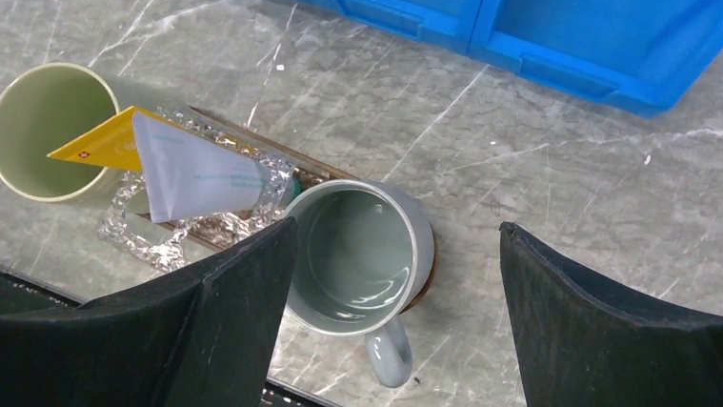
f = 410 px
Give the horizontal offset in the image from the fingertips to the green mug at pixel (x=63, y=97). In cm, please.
24.2 cm left to line up with the green mug at pixel (x=63, y=97).
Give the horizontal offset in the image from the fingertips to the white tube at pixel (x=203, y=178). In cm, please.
9.8 cm left to line up with the white tube at pixel (x=203, y=178).
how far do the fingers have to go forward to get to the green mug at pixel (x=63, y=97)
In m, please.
0.147 m or so.
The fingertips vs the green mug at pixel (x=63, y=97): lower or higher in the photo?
The fingertips are lower in the photo.
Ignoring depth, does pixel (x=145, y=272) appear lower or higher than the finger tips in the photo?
In the photo, pixel (x=145, y=272) appears lower than the finger tips.
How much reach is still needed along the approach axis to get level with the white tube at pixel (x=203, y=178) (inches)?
1.9 in in the pointing direction.
